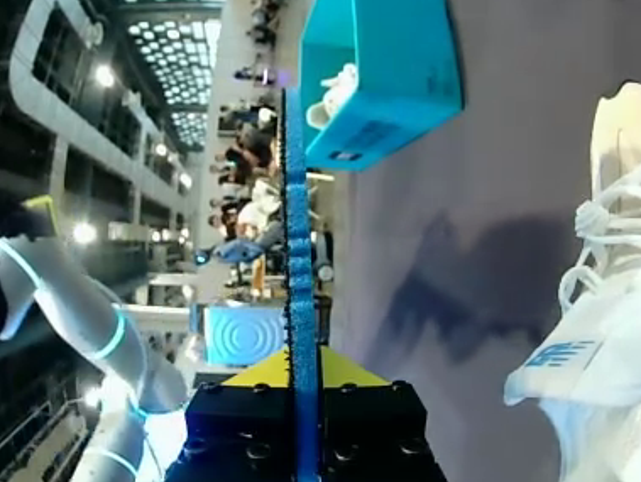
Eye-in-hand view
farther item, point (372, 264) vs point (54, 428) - Point (54, 428).
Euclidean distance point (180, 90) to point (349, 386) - 8.34 m.
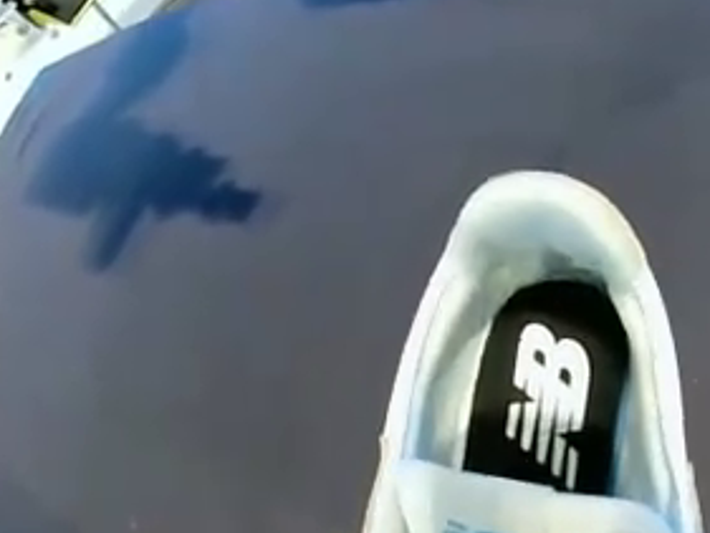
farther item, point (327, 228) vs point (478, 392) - Point (327, 228).
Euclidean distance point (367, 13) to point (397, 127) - 0.14 m.
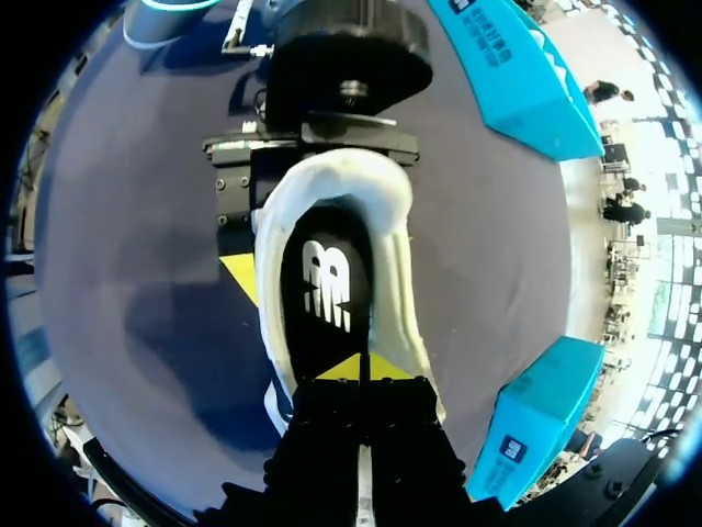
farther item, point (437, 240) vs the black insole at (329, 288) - Point (437, 240).
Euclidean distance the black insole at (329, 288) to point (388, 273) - 0.05 m.
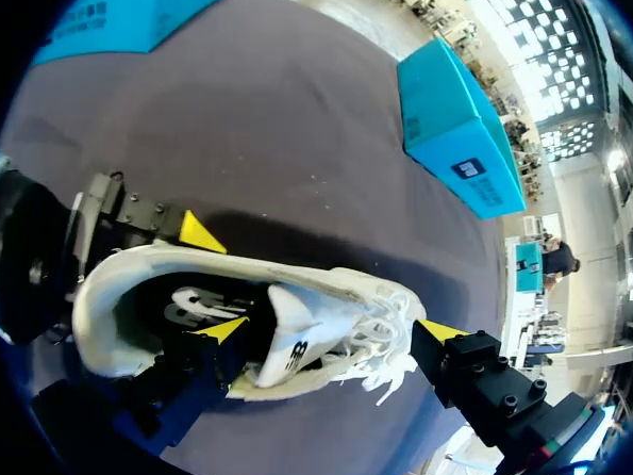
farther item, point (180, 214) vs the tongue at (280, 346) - Point (180, 214).
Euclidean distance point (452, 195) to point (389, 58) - 0.37 m.
